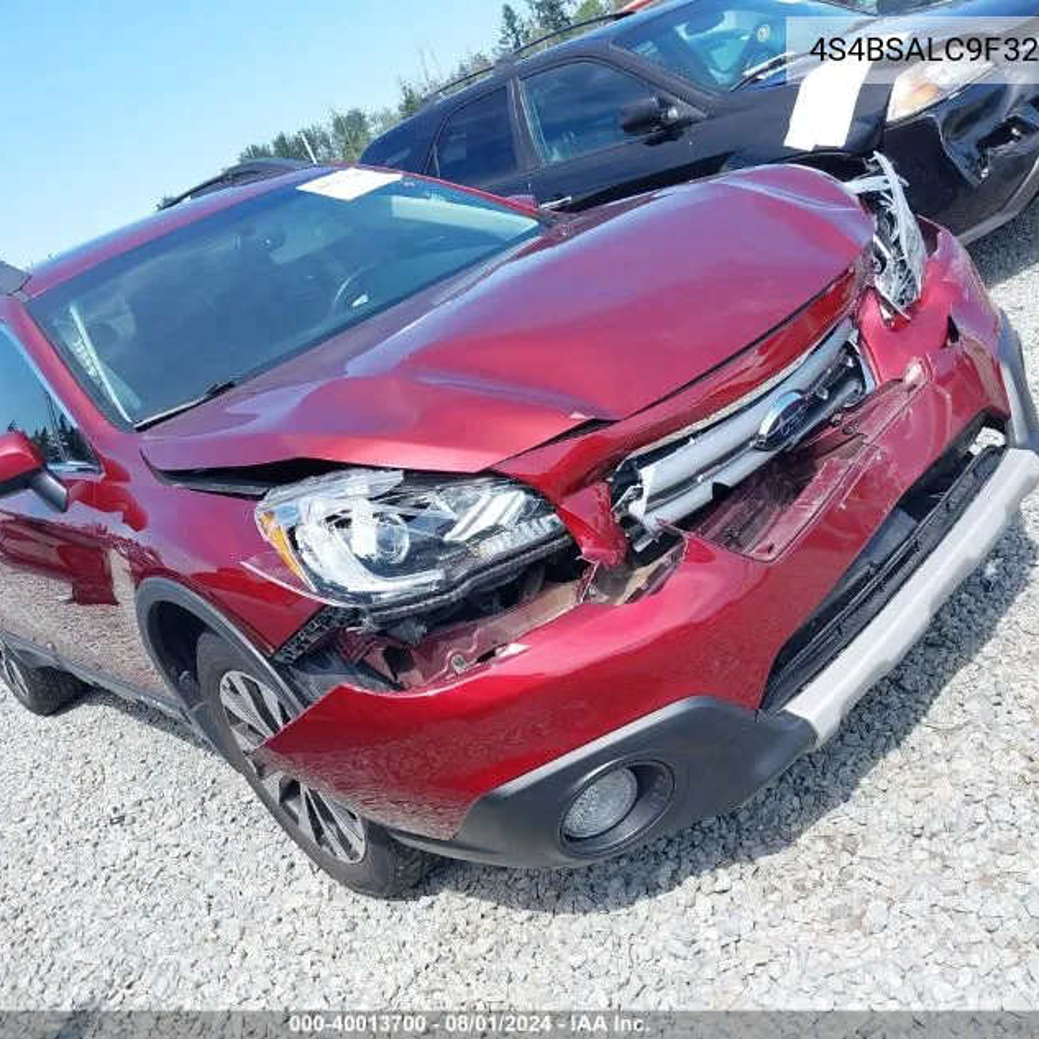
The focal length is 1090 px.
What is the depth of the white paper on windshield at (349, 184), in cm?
387.0
